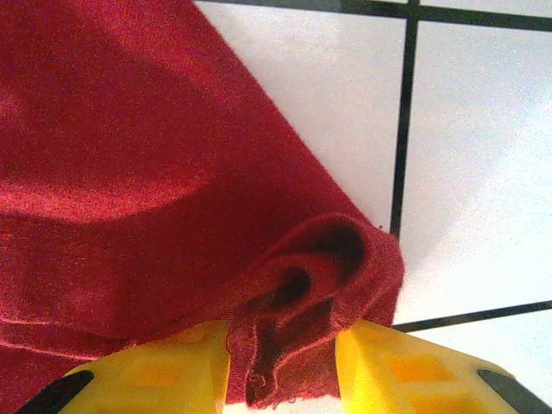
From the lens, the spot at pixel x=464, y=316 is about 13 centimetres away.
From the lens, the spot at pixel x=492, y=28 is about 10 centimetres away.
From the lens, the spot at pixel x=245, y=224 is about 9 centimetres away.
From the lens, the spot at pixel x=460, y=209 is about 11 centimetres away.
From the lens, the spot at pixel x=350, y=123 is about 10 centimetres away.
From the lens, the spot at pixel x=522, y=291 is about 13 centimetres away.
